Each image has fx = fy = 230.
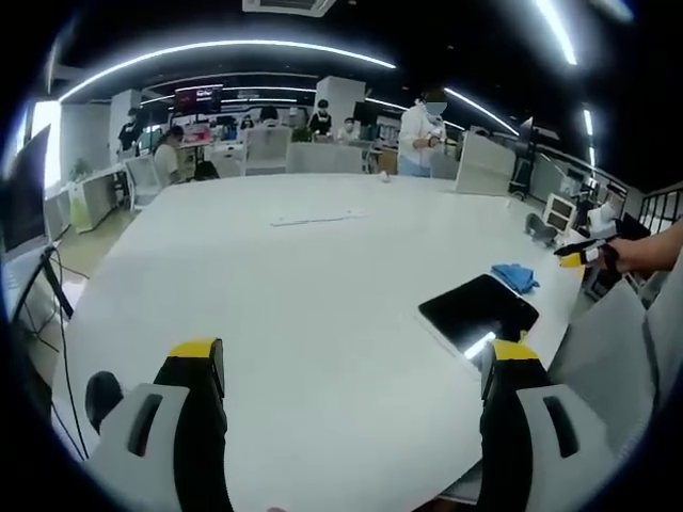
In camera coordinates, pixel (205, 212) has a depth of 638 millimeters.
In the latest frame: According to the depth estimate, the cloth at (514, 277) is 429 millimeters from the camera.
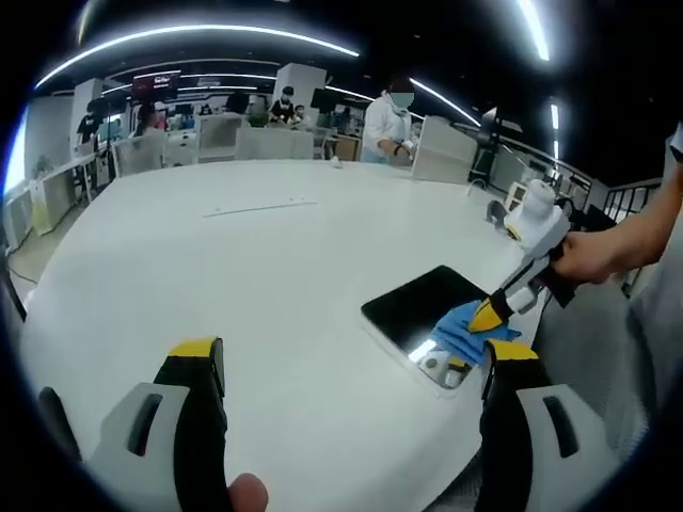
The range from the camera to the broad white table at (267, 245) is 402 millimeters.
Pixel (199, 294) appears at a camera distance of 261 millimeters.
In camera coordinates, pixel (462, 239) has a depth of 620 millimeters.
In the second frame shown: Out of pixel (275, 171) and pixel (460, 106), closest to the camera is pixel (275, 171).
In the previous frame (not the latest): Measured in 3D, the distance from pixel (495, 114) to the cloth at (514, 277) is 4783 millimeters.
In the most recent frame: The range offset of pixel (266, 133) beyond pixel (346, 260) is 707 millimeters.
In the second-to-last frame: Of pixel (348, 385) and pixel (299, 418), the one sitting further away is pixel (348, 385).
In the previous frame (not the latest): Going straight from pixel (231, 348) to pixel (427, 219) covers 717 millimeters.
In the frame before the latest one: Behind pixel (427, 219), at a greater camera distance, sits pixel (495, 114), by 2442 millimeters.
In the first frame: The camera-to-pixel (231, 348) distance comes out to 242 millimeters.
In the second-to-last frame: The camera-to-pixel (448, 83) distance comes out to 2945 millimeters.
